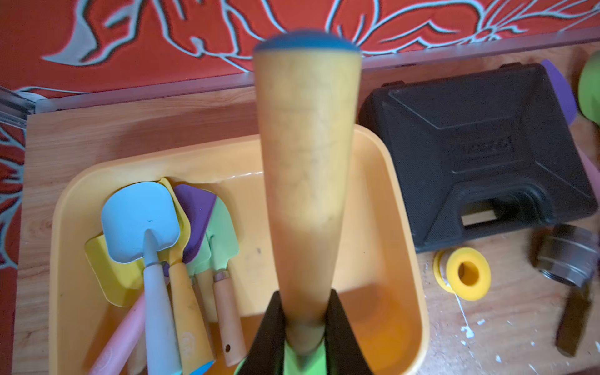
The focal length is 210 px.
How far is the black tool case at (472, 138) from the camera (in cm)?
23.6
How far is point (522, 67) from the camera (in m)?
0.261
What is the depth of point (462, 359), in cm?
26.3
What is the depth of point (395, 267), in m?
0.237
